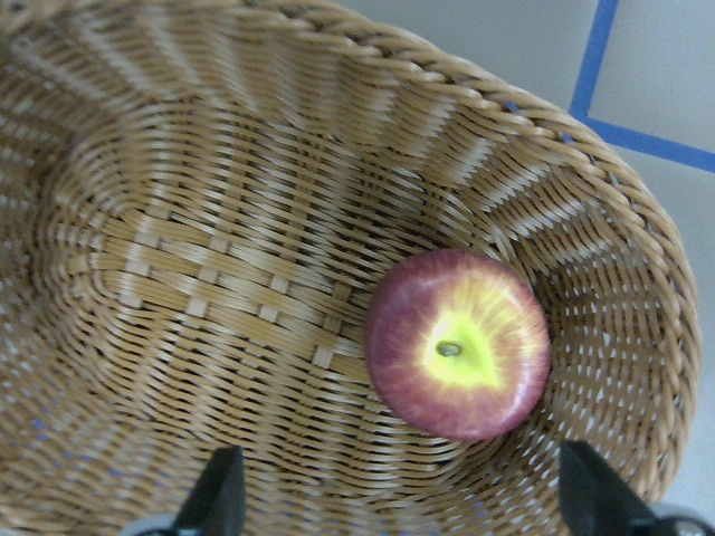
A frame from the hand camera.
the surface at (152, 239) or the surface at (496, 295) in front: the surface at (496, 295)
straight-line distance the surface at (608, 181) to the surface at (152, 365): 22.4 centimetres
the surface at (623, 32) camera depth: 25.4 centimetres
